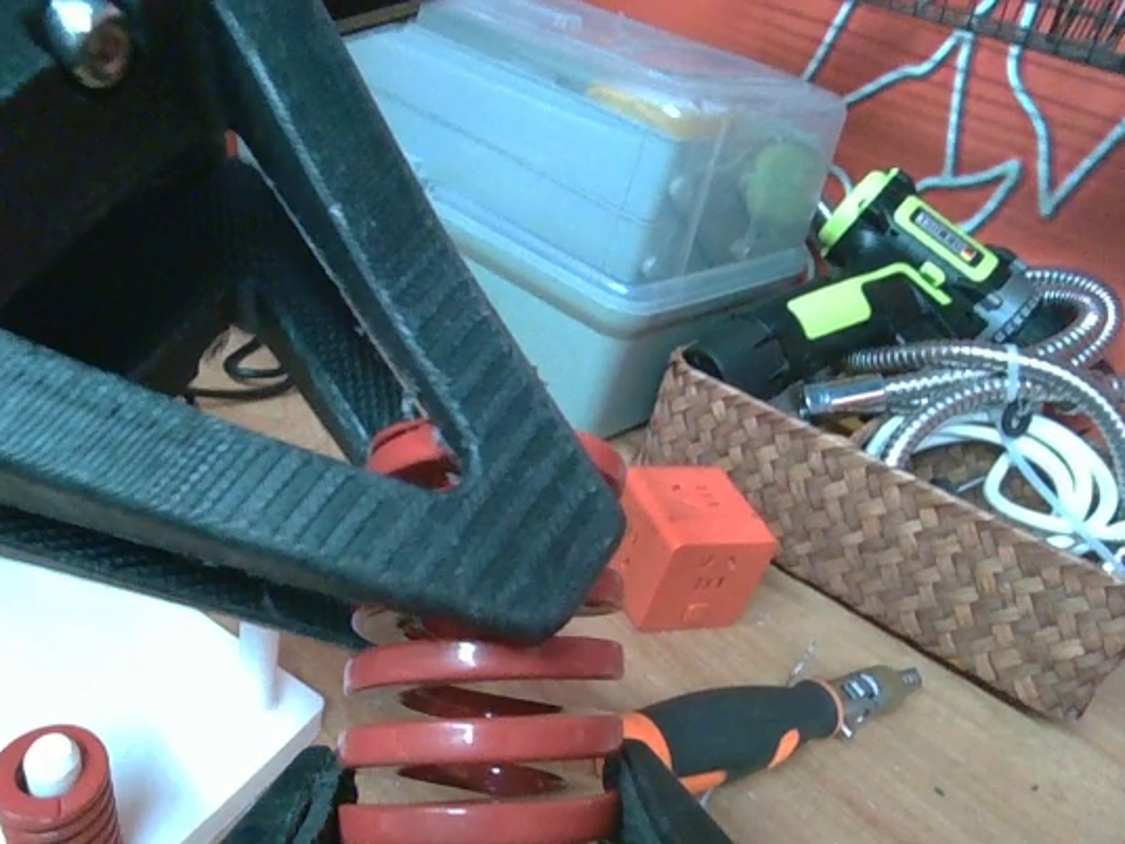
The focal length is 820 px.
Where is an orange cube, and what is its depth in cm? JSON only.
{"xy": [695, 555], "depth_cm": 37.3}
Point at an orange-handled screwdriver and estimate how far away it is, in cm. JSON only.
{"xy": [714, 735], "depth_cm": 31.4}
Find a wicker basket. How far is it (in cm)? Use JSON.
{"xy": [1016, 614], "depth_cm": 38.1}
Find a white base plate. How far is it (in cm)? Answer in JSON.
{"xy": [13, 649], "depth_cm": 30.8}
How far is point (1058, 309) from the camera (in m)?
0.465
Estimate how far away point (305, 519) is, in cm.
6.6
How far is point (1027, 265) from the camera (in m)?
0.475
